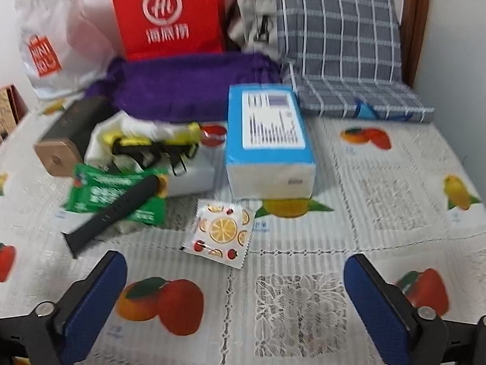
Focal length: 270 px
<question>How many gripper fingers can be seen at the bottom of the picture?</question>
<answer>Two gripper fingers can be seen.</answer>
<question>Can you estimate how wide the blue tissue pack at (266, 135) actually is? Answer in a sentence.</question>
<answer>The span of the blue tissue pack at (266, 135) from edge to edge is 3.5 in.</answer>
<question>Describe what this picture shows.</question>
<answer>A gripper faces a table with a fruit-patterned cover, holding a blue and white box, a small fruit-print sachet, a green packet and other items, with bags and a grey checked cloth behind them.</answer>
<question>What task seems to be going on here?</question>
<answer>Reaching for items on a table</answer>
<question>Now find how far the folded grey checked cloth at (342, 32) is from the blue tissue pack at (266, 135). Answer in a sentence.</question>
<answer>The vector from the blue tissue pack at (266, 135) to the folded grey checked cloth at (342, 32) has a length of 13.1 in.</answer>
